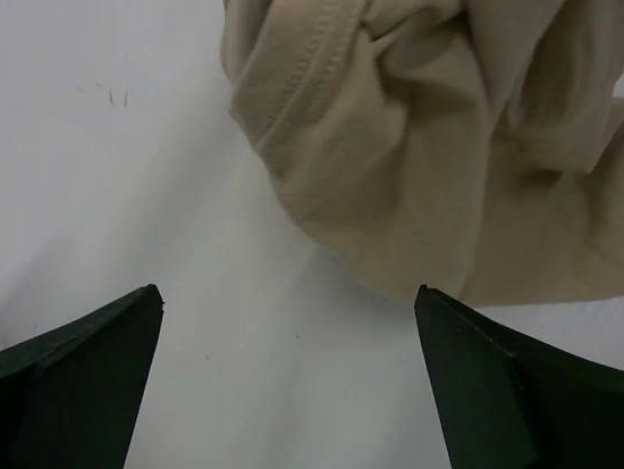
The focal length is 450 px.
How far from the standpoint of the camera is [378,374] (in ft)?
0.944

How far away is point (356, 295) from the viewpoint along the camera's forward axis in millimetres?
301

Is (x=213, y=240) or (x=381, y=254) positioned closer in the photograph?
(x=381, y=254)

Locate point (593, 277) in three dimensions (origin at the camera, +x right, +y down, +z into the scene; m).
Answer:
(0.161, 0.025, 0.254)

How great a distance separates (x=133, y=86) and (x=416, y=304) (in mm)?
349

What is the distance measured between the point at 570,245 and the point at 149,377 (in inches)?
12.02

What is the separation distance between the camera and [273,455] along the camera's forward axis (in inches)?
11.77

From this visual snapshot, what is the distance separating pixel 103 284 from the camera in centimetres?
36.8

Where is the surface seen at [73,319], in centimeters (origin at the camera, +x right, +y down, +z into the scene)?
(-20.2, 7.2, 37.0)

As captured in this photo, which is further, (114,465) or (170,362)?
(170,362)

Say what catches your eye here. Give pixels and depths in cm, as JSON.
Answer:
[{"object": "t-shirt", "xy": [428, 141], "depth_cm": 16.3}]

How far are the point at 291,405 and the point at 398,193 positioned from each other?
18.8 centimetres

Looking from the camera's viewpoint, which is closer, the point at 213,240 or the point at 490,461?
the point at 490,461

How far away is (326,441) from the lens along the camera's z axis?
0.290 m

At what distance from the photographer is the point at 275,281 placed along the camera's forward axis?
32.2 centimetres

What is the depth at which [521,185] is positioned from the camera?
0.839 ft

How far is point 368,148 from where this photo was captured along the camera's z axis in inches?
5.94

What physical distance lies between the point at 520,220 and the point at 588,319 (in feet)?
0.233
